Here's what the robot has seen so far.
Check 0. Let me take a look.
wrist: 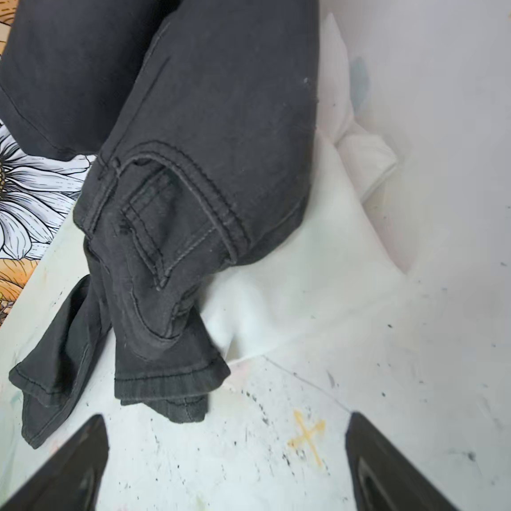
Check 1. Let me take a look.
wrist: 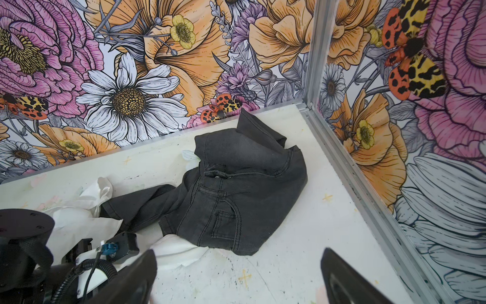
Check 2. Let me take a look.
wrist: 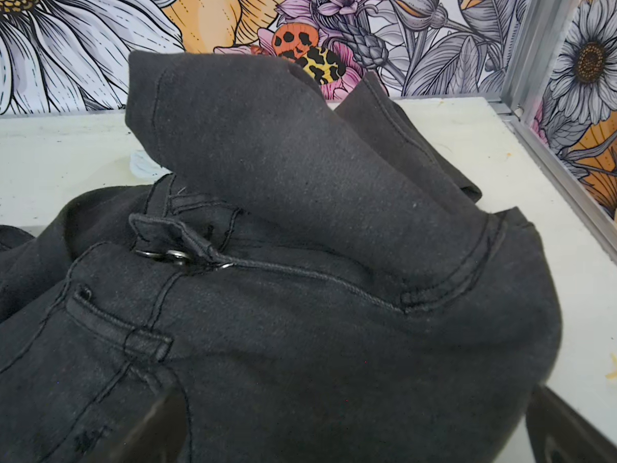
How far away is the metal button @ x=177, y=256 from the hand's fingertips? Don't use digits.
fourteen centimetres
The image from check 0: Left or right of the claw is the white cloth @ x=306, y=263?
right
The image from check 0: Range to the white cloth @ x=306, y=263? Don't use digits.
fifteen centimetres
